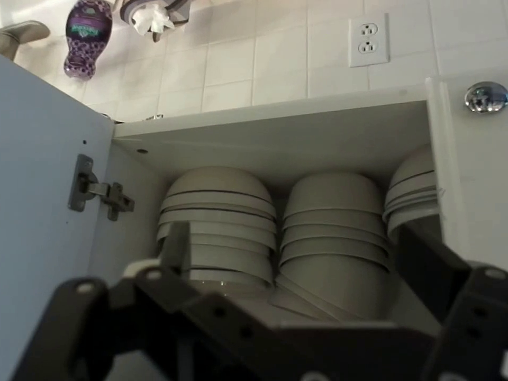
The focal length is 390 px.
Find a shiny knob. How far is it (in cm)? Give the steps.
Position in the image: (488, 96)
Edge pixels: (487, 81), (487, 112)
Size in pixels = 112 - 81 = 31 px
True size ≈ 2.6 cm
Distance = focal length · true size / size in pixels = 390 · 2.6 / 31 = 32.7 cm
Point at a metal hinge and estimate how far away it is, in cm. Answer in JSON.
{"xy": [88, 188], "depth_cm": 44.5}
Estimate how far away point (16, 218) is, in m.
0.360
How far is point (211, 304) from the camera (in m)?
0.094
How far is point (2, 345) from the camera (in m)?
0.342
